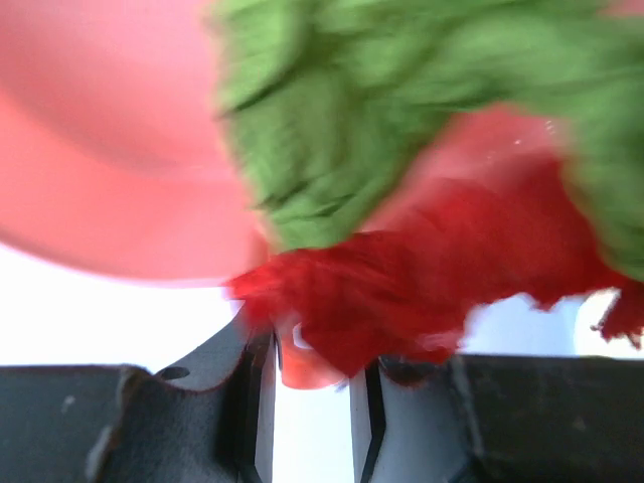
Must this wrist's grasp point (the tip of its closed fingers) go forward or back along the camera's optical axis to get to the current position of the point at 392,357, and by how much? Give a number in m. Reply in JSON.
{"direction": "back", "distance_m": 0.068}

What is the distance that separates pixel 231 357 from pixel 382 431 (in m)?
0.034

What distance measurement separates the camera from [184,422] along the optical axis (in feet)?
0.151

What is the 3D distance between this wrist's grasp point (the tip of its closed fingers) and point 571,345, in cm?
49.4

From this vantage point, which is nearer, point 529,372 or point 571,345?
point 529,372

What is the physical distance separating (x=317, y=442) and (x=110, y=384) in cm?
49.8

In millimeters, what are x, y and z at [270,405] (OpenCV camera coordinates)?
(-13, 40, 99)

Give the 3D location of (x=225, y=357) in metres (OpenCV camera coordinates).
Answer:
(-0.020, 0.023, 0.079)

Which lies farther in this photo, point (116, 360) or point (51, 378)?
point (116, 360)

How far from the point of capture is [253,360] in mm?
79

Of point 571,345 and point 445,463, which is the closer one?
point 445,463

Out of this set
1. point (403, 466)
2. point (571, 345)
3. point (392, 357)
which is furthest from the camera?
point (571, 345)

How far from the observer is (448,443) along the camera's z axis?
0.132ft

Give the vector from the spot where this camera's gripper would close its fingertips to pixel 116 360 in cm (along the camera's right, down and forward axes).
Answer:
(-23.8, 11.9, 30.9)

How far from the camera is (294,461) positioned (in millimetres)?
467

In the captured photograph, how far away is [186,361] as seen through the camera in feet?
0.255

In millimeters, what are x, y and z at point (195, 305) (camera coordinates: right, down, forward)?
(-156, 76, 485)

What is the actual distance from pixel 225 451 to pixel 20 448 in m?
0.037

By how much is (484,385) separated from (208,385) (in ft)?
0.106

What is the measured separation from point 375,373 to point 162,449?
0.042m

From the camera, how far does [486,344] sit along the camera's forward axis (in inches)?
20.93

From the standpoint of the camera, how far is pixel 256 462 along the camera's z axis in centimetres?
7.6

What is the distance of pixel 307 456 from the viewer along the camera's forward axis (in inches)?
18.51

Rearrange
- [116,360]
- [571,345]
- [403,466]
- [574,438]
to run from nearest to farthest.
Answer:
1. [574,438]
2. [403,466]
3. [116,360]
4. [571,345]

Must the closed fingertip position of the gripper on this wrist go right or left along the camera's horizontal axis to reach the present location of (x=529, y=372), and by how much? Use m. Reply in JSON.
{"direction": "right", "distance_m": 0.021}

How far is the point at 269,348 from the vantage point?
9.4 centimetres
